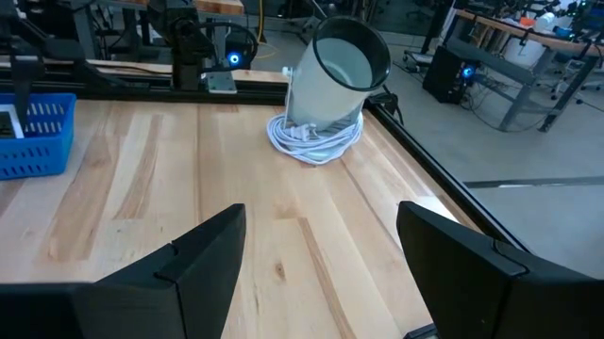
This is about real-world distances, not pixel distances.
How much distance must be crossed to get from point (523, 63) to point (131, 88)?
3568 mm

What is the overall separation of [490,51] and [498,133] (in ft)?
3.336

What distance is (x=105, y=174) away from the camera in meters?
0.369

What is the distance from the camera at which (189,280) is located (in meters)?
0.063

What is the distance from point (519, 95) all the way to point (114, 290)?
348.8 centimetres

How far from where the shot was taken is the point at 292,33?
4359 millimetres

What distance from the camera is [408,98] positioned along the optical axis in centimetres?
324.1

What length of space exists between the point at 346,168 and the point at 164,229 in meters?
0.266

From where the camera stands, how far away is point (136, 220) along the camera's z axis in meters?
0.321

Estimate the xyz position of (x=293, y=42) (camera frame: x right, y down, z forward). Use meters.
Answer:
(-0.094, -1.626, 4.000)

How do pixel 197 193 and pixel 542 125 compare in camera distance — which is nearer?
pixel 197 193

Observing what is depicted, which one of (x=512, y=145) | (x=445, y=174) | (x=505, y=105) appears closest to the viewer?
(x=445, y=174)

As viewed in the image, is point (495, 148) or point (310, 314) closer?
point (310, 314)

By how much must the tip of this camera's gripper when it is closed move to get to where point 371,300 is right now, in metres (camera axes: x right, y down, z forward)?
(0.058, 0.110, 0.184)

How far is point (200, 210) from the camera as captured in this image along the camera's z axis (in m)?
0.349

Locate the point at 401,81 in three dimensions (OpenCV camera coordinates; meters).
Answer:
(1.203, -1.024, 3.648)

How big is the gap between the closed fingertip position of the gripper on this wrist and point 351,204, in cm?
29.8

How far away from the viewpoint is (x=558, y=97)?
3.174 metres

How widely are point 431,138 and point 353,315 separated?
2.547 m

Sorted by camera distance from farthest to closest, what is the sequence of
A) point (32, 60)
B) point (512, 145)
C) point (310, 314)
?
point (512, 145), point (32, 60), point (310, 314)

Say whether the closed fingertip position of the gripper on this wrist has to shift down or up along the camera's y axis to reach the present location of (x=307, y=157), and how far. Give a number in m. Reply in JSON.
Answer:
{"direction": "up", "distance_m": 0.033}

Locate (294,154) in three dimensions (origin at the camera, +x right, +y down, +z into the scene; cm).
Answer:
(-0.8, -1.9, 46.0)

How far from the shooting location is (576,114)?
12.305ft

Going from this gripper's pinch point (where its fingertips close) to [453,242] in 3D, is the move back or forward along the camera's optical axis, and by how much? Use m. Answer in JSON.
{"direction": "back", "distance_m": 0.034}

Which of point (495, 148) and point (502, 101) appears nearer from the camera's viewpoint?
point (495, 148)

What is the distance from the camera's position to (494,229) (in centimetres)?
38.8

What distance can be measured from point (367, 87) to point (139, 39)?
107.44 inches
